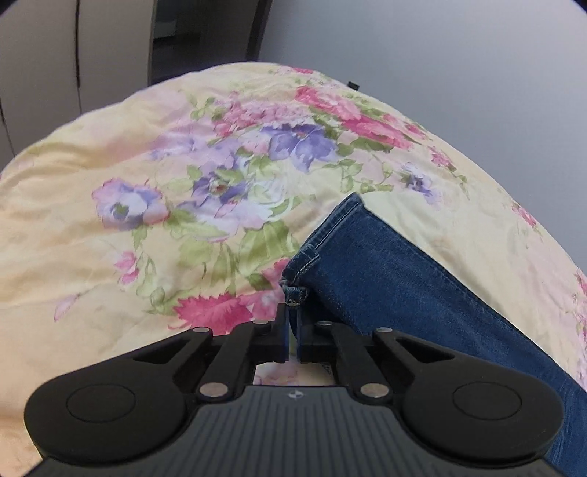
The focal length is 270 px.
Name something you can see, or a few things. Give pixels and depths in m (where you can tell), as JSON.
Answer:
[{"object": "flowered bedspread", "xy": [110, 228], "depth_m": 0.205}, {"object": "leg hem", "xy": [295, 291]}, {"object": "grey wall", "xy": [440, 54], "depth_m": 1.149}]

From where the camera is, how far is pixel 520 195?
126.8cm

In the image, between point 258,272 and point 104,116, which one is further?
point 104,116

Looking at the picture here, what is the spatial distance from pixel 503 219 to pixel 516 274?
0.466 ft

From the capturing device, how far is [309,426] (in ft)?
0.162

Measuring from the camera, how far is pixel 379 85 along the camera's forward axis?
1.505 metres

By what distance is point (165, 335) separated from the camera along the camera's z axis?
0.564ft

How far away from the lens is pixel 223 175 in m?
0.292

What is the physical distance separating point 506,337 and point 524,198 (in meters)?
1.605

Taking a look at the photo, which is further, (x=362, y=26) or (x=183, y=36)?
(x=183, y=36)

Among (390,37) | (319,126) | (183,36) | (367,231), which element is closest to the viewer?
(367,231)

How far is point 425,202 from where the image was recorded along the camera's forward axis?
35.9 cm

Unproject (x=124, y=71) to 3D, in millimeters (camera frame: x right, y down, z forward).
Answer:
(-871, -887, 982)

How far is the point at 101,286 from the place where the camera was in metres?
0.172

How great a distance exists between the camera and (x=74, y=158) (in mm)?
226

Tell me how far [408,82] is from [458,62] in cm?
36.3

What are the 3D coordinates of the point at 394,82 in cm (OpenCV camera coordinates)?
(63.7, -103.5, 143.0)

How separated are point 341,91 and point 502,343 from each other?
0.613 m
